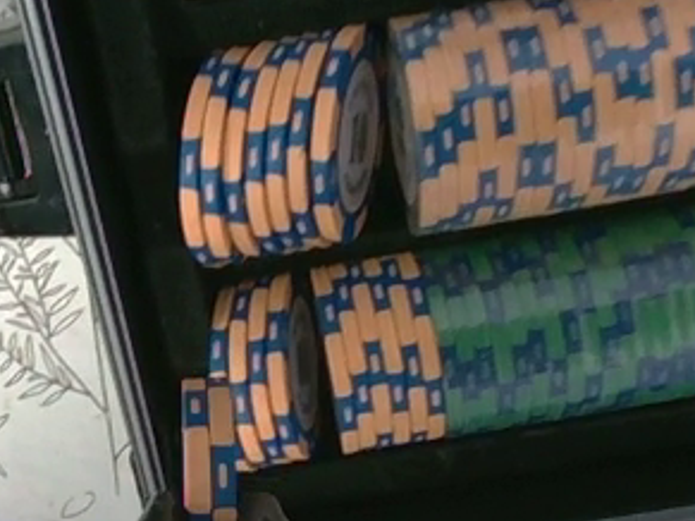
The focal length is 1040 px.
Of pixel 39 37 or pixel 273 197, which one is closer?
pixel 39 37

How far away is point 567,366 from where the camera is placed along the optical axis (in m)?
0.201

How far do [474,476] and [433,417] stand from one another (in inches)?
0.99

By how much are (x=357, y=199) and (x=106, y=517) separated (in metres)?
0.114

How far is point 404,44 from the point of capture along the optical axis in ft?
0.604

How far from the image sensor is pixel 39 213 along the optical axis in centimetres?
17.7

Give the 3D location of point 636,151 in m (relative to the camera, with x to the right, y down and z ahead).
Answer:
(0.048, -0.018, 0.187)

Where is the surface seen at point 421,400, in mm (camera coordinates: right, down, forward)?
(14, 27, 200)

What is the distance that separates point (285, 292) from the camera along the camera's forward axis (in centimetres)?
20.2

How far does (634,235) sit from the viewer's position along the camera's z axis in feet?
0.674

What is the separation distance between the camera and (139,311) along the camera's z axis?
0.186 m

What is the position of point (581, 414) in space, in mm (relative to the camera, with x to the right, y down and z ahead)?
(46, 31, 213)

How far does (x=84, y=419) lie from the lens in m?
0.245

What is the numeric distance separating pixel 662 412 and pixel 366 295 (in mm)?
69

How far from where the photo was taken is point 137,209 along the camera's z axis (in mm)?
183

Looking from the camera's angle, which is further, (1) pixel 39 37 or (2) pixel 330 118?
(2) pixel 330 118

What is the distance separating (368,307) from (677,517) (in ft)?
0.255

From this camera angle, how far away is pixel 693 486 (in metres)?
0.217

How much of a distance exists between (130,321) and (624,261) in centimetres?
9.3

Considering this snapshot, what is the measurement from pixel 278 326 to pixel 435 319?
0.098 feet
